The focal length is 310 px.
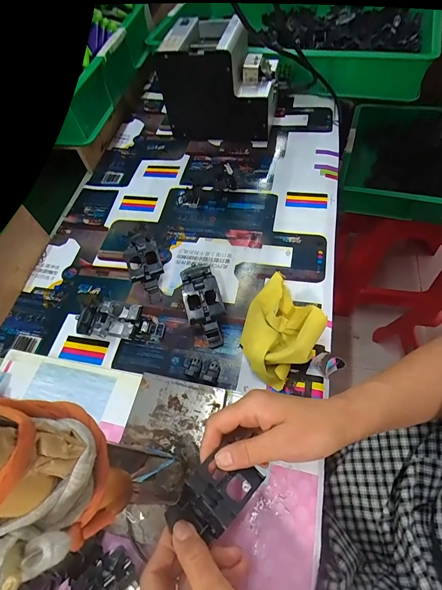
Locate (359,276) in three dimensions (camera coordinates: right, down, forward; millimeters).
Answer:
(597, -81, 1353)

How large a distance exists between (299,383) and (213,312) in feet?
0.42

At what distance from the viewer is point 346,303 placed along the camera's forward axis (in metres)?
1.10

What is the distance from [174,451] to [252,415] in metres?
0.11

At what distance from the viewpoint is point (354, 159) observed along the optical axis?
81.8 cm

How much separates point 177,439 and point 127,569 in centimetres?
10.9

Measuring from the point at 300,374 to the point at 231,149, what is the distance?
1.362 ft

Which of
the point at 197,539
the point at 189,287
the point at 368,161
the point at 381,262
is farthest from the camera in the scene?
the point at 381,262

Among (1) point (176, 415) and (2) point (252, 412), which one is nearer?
(2) point (252, 412)

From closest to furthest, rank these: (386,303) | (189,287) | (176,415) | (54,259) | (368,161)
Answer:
(176,415) → (189,287) → (54,259) → (368,161) → (386,303)

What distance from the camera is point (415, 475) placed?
13.99 inches

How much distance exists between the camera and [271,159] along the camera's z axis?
0.53m

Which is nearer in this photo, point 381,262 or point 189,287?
point 189,287

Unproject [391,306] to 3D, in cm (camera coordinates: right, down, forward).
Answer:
(58.3, 4.1, 107.5)

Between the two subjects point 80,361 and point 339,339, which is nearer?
point 80,361

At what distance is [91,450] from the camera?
0.425 ft

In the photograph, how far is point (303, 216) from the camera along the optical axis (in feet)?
1.54

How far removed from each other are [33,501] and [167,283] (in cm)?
33.6

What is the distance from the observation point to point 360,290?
104.6cm

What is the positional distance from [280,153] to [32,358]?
0.49 meters

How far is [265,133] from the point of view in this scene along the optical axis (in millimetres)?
538

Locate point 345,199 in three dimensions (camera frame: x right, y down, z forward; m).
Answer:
(0.301, -0.231, 0.757)

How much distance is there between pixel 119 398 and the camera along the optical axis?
36.5 cm
